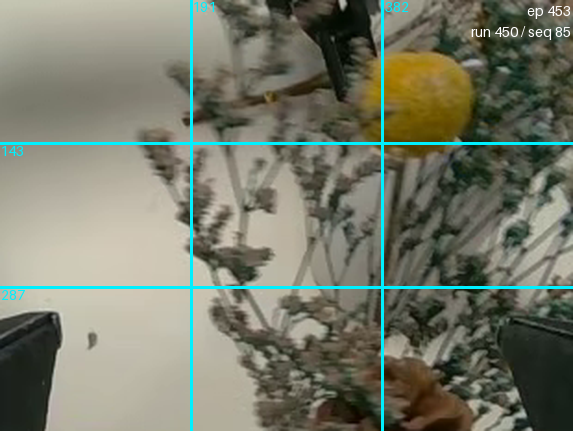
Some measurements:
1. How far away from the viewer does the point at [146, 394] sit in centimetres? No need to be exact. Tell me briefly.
About 35 centimeters from the camera.
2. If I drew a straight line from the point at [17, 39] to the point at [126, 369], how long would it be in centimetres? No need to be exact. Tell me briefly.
They're about 21 centimeters apart.
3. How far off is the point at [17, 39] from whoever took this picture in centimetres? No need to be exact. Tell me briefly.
42 centimeters, roughly.
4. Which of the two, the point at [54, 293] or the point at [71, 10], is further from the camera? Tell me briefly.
The point at [71, 10], by depth.
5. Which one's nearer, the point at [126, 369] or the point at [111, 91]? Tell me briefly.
The point at [126, 369] is in front.
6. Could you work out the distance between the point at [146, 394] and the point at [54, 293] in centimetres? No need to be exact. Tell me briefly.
7 centimeters or so.
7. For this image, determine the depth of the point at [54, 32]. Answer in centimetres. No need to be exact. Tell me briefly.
Maybe 43 centimeters.
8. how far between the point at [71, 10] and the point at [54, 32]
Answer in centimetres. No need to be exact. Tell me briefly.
About 2 centimeters apart.
